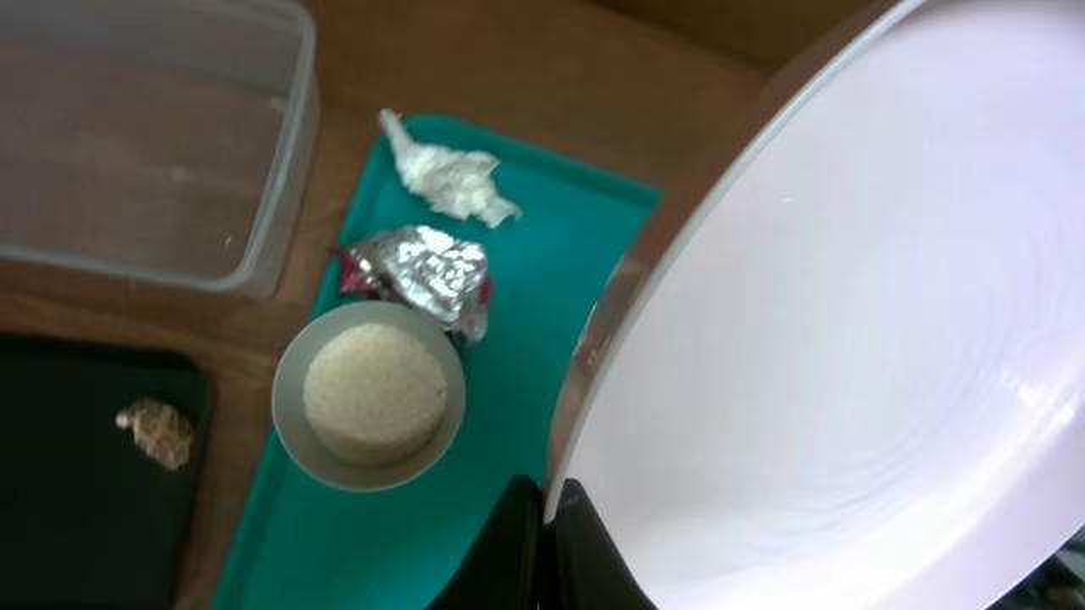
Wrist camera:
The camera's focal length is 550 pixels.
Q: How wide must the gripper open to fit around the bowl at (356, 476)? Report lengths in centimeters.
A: 12.1 centimeters, roughly.
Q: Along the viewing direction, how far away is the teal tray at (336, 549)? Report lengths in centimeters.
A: Maybe 37.4 centimeters.
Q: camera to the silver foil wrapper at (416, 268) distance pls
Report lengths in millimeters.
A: 386 millimeters or so.
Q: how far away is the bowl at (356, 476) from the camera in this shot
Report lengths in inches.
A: Maybe 14.2 inches.
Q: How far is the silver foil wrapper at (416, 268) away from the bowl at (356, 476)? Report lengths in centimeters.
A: roughly 14.5 centimeters
